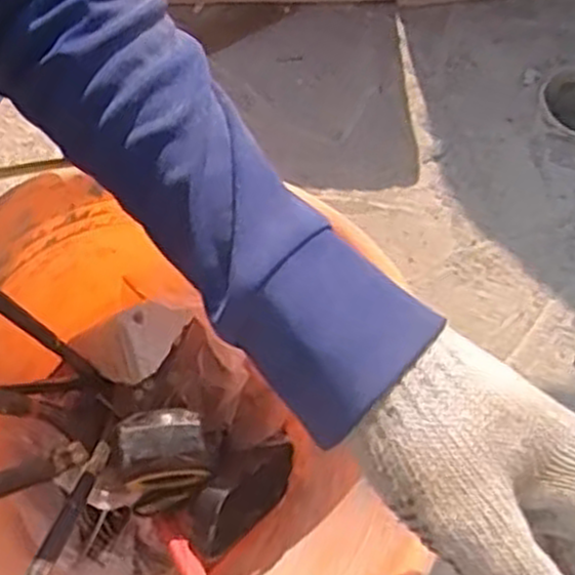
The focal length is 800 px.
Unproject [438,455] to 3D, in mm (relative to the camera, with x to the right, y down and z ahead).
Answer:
(50, 56, 295)

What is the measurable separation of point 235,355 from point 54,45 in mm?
266

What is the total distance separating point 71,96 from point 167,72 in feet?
0.145

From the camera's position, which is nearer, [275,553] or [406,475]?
[406,475]

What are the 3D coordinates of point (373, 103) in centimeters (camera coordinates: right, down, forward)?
(8.1, -17.6, 76.9)

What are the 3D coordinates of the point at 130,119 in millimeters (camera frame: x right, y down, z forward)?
(-66, -71, 332)

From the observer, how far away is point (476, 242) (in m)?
0.733

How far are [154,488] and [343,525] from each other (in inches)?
4.85

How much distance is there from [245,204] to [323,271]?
0.042 m

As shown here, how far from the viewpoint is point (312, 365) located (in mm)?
308

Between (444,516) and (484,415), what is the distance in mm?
37

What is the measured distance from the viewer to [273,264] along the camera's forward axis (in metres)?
0.310

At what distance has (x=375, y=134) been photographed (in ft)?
2.504

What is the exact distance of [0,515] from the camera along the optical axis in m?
0.528

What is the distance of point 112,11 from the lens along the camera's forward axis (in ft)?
1.093

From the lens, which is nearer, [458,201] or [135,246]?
[135,246]

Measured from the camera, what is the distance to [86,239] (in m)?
0.522

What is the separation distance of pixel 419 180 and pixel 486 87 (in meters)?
0.119

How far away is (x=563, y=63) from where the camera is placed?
79.7 cm

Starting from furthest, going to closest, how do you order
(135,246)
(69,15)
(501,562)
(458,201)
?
1. (458,201)
2. (135,246)
3. (69,15)
4. (501,562)

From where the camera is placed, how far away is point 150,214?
36.2 cm

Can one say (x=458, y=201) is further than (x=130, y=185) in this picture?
Yes

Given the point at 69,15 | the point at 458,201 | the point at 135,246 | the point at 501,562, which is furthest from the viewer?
the point at 458,201
